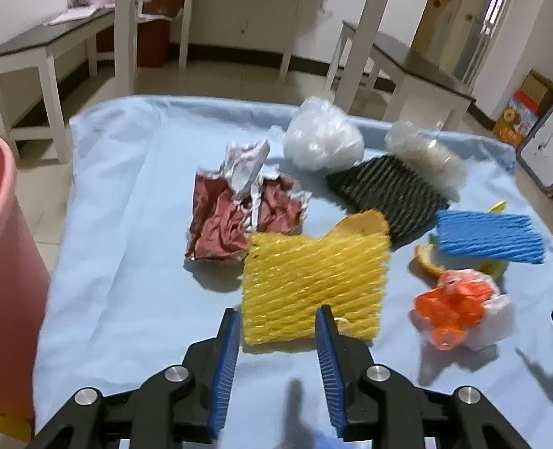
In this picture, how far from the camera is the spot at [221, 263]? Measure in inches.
7.1 inches
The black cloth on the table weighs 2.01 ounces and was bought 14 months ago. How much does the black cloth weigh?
The black cloth weighs 2.01 ounces.
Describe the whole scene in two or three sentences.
A table covered with a pale blue-white cloth holds folded cloths in yellow, black and blue, along with several crumpled red, white and orange-red items. Black gripper fingers reach in from the bottom edge, and part of a reddish container shows at the left. Light-coloured benches or tables stand in the background.
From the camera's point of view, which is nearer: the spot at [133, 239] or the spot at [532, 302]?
The spot at [133, 239]
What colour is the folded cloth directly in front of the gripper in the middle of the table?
The cloth is yellow.
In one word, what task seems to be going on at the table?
Sorting
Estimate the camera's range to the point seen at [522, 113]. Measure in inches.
71.3 inches
